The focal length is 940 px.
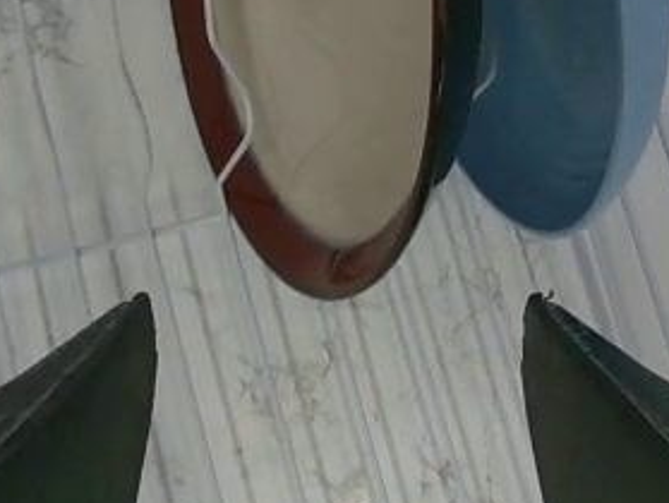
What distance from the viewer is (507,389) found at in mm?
392

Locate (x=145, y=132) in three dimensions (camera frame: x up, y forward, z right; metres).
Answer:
(0.050, 0.388, -0.078)

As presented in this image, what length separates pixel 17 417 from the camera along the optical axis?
0.324 feet

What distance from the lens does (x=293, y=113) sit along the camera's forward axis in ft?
1.050

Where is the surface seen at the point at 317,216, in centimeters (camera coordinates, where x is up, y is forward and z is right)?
(1.2, 31.9, -0.6)

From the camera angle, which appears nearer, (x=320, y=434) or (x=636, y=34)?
(x=636, y=34)

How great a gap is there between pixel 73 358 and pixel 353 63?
0.172 meters

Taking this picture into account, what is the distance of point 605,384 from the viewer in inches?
4.18

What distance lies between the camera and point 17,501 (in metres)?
0.089

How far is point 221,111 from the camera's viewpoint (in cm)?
36.7

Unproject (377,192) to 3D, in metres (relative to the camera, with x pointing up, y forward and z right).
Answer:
(0.017, 0.273, 0.013)

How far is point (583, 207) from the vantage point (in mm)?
279

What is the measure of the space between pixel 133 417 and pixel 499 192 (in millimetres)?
222

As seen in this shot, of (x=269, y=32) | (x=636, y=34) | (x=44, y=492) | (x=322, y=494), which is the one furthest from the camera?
(x=322, y=494)

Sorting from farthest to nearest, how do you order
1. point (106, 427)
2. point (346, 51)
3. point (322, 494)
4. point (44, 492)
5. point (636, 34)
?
1. point (322, 494)
2. point (346, 51)
3. point (636, 34)
4. point (106, 427)
5. point (44, 492)

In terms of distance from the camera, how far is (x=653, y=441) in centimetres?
8.9

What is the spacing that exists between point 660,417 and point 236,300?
297 millimetres

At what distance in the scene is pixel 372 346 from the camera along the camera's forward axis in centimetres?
38.8

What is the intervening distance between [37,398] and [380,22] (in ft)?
0.573

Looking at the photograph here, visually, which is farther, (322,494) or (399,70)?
(322,494)

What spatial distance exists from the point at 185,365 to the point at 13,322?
2.75 inches

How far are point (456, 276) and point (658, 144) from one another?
0.110 metres
